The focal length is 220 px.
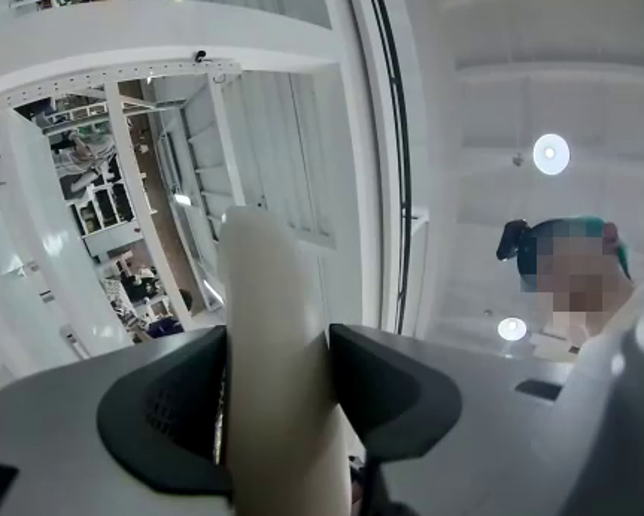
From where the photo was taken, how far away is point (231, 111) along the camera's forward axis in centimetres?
229.8

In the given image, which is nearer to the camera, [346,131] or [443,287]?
[346,131]

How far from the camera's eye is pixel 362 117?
4.349ft

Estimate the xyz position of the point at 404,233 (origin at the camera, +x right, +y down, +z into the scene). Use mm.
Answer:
(1035, -286, 2793)

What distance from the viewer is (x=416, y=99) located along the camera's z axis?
2804mm

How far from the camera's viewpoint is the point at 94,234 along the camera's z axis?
3617 mm

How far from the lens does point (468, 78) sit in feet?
7.335

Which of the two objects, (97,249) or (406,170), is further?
(97,249)

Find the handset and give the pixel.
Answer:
(269,288)

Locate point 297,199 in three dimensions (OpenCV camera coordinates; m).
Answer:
(-0.250, -0.617, 2.298)

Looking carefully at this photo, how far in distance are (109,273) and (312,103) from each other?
5.995m

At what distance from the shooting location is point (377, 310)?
7.161 ft

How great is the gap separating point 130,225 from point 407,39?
6.759 metres

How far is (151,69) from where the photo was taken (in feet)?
1.641

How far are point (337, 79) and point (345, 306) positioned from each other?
1.791 m

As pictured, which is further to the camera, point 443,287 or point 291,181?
point 443,287

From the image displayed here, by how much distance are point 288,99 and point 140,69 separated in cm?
151.4

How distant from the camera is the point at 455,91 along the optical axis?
7.999 feet
